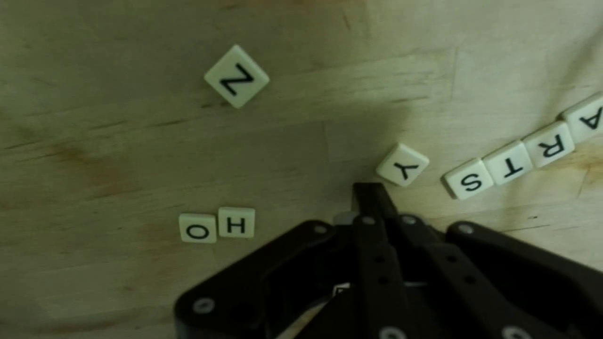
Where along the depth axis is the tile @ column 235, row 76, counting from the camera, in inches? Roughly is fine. Roughly 5 inches.
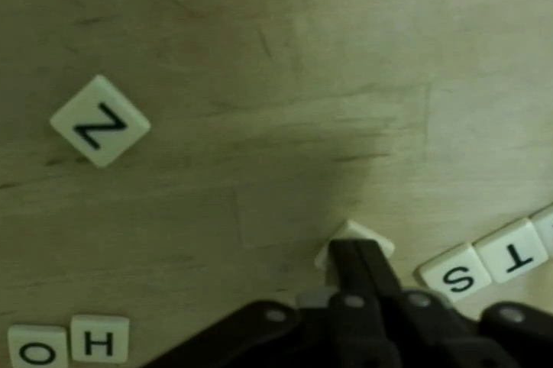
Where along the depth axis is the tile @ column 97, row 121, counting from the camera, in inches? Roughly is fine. Roughly 6 inches.
